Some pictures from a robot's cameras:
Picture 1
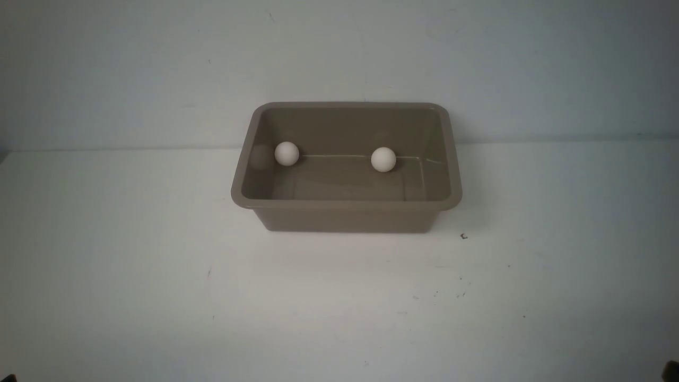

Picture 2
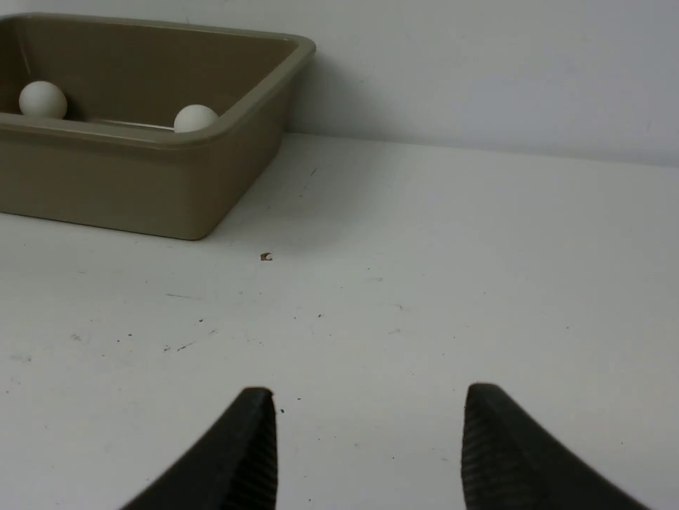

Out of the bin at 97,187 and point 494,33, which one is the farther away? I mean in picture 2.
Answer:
point 494,33
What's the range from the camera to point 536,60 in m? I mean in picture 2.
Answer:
0.533 meters
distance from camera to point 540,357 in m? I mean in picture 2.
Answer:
0.352 meters
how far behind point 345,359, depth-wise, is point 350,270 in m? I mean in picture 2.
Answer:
0.071 meters
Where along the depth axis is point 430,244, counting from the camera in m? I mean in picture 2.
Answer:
0.449 meters
